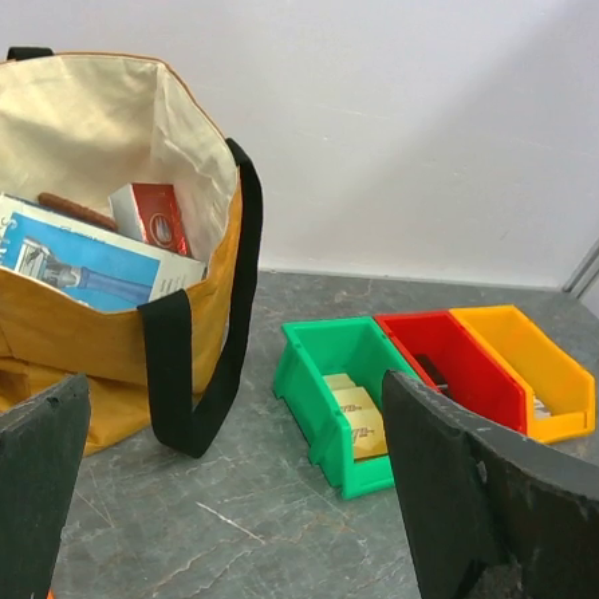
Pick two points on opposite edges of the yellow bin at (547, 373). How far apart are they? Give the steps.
True span ≈ 18.3 cm
Edges: (498, 305), (579, 436)
Apparent span = √((579 − 498)² + (436 − 305)²) = 154 px
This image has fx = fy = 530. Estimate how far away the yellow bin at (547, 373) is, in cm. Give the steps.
Distance = focal length × true span / apparent span = 530 × 18.3 / 154 = 63.0 cm
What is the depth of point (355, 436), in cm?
54.4
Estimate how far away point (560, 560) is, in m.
0.07
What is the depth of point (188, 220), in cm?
51.4
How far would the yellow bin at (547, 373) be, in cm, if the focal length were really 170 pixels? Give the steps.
Distance = focal length × true span / apparent span = 170 × 18.3 / 154 = 20.2 cm
